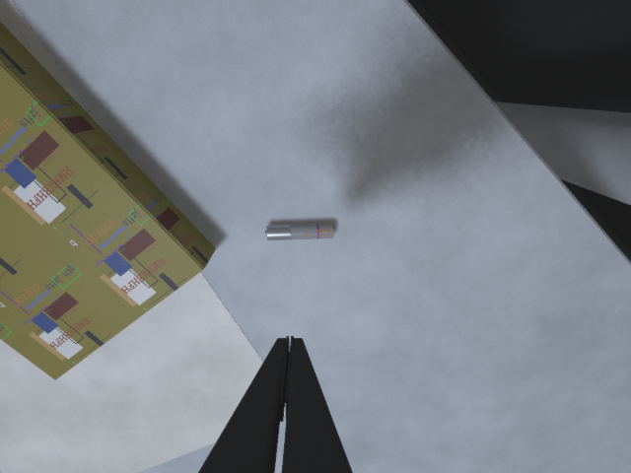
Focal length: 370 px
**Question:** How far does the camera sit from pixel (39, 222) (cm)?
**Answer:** 21.5

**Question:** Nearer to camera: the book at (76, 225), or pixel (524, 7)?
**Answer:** book at (76, 225)

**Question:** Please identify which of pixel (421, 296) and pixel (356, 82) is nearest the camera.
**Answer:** pixel (356, 82)

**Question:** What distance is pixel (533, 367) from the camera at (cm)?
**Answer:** 29.9

